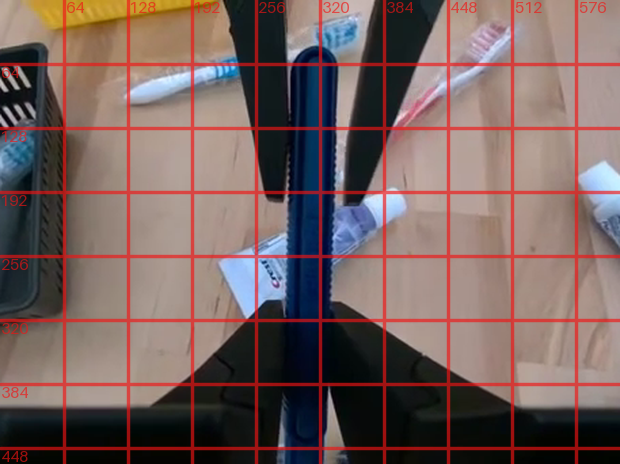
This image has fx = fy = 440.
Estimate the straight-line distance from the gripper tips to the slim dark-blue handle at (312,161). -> 41 millimeters
